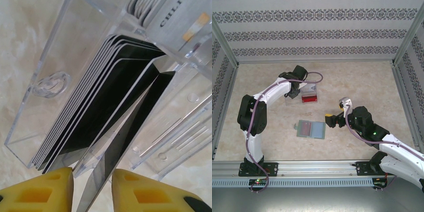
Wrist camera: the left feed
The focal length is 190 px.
- Which one is deeper in the image, the surface at 4,13 or the surface at 207,138?
- the surface at 4,13
- Which one is deeper in the image, the surface at 11,105 or the surface at 60,42?
- the surface at 11,105
- Which one is deeper in the image, the surface at 194,170 or the surface at 72,86?
- the surface at 72,86
- What's the range from the camera to the surface at 132,168?
- 19.5 centimetres
